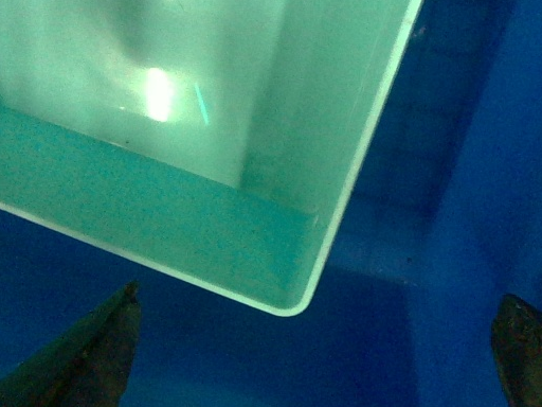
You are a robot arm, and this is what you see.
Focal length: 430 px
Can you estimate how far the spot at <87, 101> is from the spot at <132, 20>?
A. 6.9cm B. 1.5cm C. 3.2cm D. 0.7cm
A
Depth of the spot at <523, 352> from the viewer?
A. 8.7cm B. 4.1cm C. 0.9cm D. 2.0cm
A
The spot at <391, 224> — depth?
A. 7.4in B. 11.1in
B
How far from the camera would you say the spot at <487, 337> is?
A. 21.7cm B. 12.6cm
B
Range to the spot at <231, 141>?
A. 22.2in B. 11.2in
B
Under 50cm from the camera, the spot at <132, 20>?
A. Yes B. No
A
